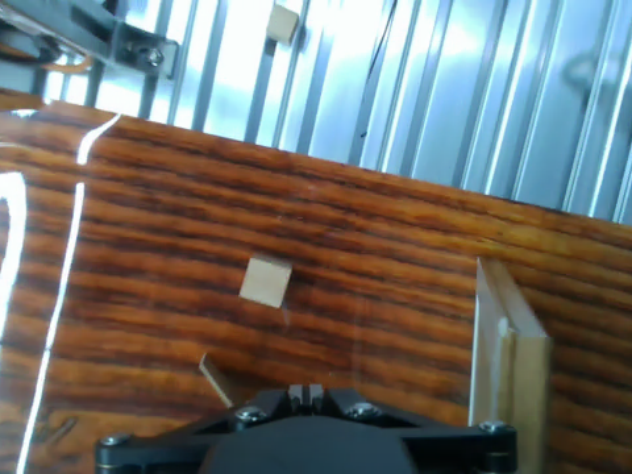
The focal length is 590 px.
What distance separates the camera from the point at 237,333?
45.3 cm

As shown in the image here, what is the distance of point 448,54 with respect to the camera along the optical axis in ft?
1.451

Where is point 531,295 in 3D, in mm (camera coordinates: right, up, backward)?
(164, -45, -453)

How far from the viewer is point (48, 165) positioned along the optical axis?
442 millimetres

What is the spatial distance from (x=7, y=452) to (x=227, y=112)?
1.010 feet

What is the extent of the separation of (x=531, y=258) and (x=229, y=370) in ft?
0.802

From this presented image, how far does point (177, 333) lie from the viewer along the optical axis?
0.453m

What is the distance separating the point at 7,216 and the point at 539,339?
1.296 feet

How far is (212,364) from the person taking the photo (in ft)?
1.463

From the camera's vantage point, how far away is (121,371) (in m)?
0.454

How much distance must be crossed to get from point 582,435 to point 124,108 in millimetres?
425

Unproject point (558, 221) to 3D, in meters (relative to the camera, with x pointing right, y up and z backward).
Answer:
(0.184, 0.011, -0.450)

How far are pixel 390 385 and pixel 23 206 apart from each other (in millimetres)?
307

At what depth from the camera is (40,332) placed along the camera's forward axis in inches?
17.76

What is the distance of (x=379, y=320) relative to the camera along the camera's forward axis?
1.489 feet

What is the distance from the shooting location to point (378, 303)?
453mm

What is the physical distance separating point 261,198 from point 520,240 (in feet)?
0.652

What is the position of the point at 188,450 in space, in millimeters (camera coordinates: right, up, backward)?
(-24, -41, -114)
